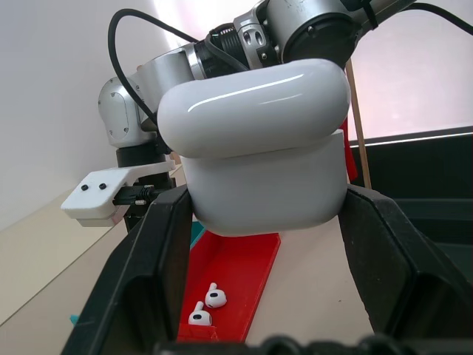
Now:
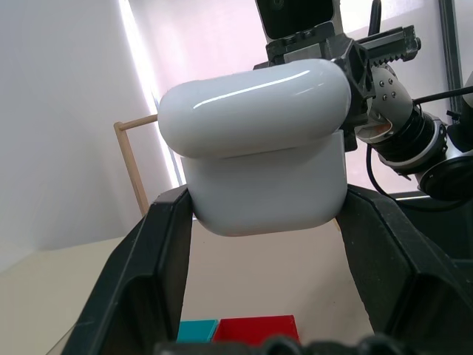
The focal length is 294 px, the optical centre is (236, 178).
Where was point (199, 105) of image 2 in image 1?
moved
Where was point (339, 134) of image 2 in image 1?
on the gripper
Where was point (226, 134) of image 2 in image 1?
moved
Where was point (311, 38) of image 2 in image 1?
out of view
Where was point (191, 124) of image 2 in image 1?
moved
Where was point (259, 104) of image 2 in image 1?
moved
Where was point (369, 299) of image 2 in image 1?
on the gripper
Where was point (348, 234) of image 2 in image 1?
on the gripper
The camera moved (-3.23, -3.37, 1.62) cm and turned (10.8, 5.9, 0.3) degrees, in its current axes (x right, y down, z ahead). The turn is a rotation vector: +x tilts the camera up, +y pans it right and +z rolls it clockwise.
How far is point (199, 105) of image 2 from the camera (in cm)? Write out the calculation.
Match in image 1: it moved, so can't triangulate
Estimated depth ≈ 7.3 cm
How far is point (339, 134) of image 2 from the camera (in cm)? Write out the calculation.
Match in image 1: it moves with the camera, so can't triangulate
Estimated depth ≈ 8.2 cm
